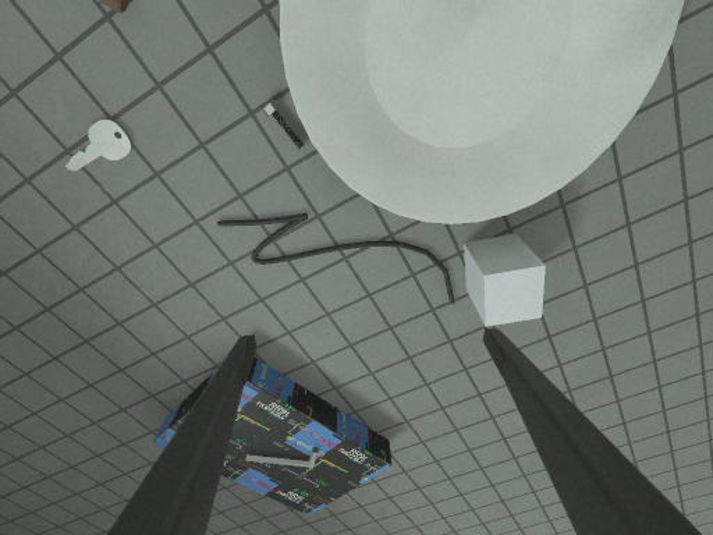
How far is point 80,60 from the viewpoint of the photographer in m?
0.194

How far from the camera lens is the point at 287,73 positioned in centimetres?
17.9

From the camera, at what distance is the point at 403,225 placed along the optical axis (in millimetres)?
244

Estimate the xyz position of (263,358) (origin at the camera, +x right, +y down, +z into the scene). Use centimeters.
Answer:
(-7.7, 7.5, 30.2)

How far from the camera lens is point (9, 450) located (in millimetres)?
355

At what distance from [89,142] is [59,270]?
0.102 m

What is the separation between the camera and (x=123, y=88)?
201 mm

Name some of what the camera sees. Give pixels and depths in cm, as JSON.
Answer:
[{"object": "block", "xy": [504, 279], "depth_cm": 21.5}, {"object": "box", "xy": [291, 433], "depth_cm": 30.9}, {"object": "hex key", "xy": [284, 460], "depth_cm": 32.1}, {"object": "bolt", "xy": [272, 110], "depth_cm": 20.1}, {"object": "plate", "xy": [468, 94], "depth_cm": 20.2}]

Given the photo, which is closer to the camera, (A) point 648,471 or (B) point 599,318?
(B) point 599,318

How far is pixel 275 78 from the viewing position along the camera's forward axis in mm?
200

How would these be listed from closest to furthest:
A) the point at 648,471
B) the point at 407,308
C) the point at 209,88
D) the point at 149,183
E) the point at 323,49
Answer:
the point at 323,49 < the point at 209,88 < the point at 149,183 < the point at 407,308 < the point at 648,471

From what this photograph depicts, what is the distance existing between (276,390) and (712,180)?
0.335m

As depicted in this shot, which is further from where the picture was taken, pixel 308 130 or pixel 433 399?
pixel 433 399

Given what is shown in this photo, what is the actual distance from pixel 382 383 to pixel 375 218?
155 millimetres

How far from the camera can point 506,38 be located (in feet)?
0.620

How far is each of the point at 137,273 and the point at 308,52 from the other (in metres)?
0.190

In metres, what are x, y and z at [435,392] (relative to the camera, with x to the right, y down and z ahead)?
(0.070, 0.111, 0.325)

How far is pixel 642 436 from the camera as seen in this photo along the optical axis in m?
0.361
